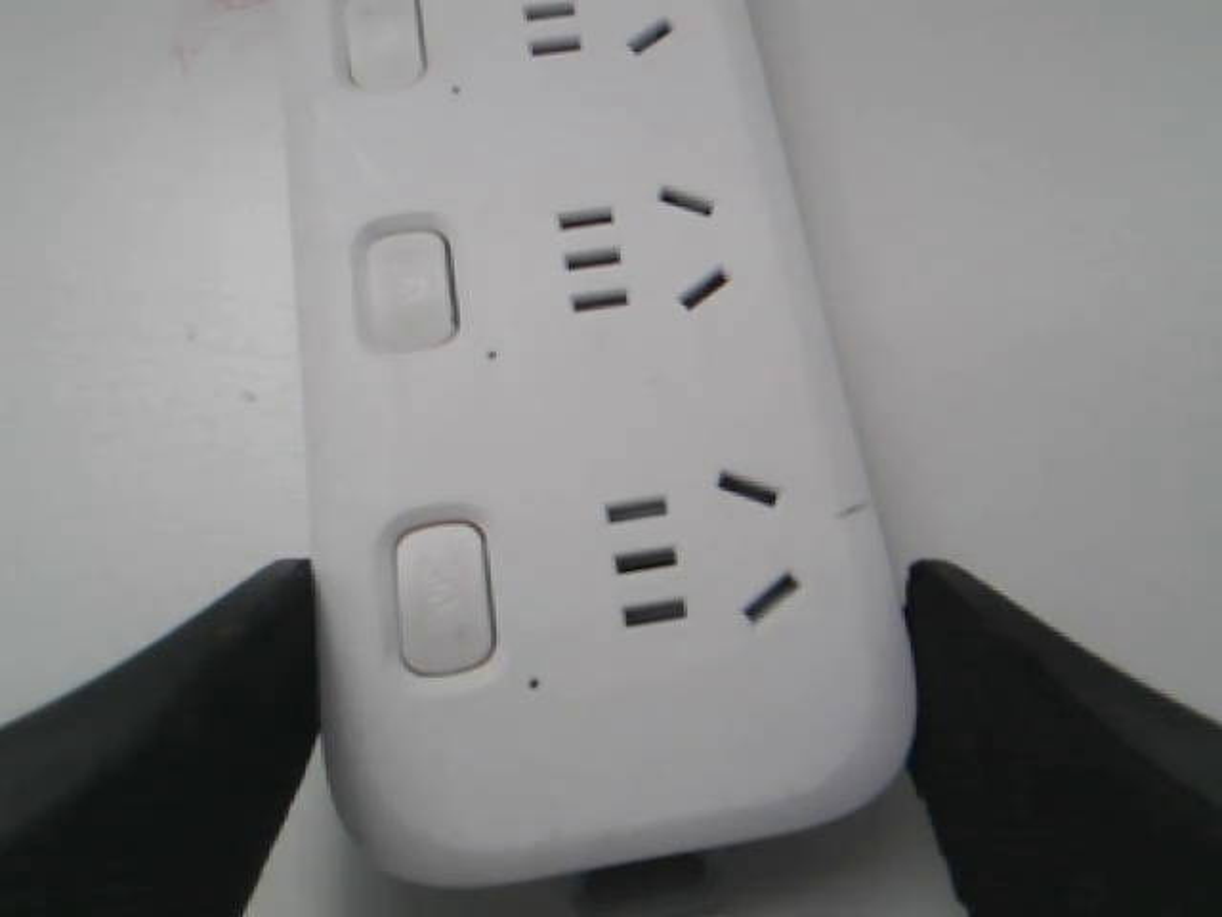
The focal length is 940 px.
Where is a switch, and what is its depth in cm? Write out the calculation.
Location: (447, 629)
Opposite edges: (438, 526), (450, 673)
Span in the image = √((450 - 438)² + (673 - 526)²) = 147 px
Actual span ≈ 1.7 cm
Distance = focal length · actual span / span in the image = 940 · 1.7 / 147 = 10.9 cm
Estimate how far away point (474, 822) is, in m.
0.10
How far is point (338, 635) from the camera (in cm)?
10.9
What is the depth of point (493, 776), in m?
0.10
